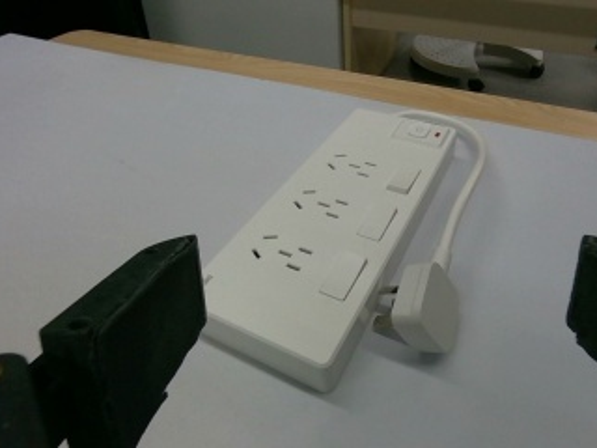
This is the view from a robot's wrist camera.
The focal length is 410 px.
[request] Turned upside down by a half turn, would the image show the white plug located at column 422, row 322 in its right half?
(a) no
(b) yes
[reply] (a)
[request] Does the white plug come after or before the image centre in a left-to-right scan?
(a) after
(b) before
[reply] (a)
